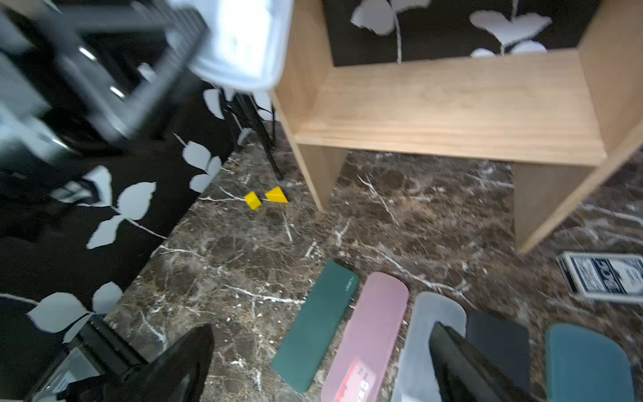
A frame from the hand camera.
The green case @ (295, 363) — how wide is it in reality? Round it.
About 3 inches across.

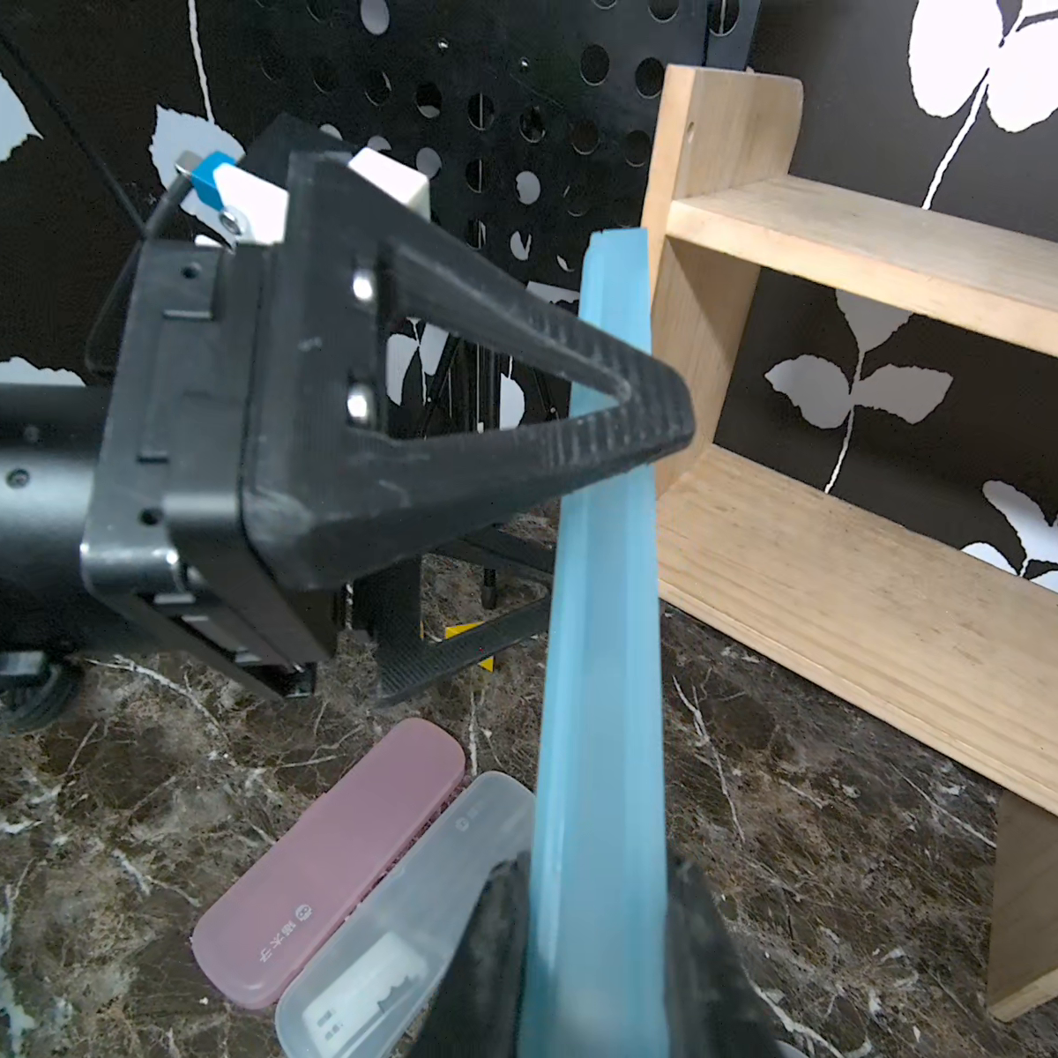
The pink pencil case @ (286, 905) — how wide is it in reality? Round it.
About 3 inches across.

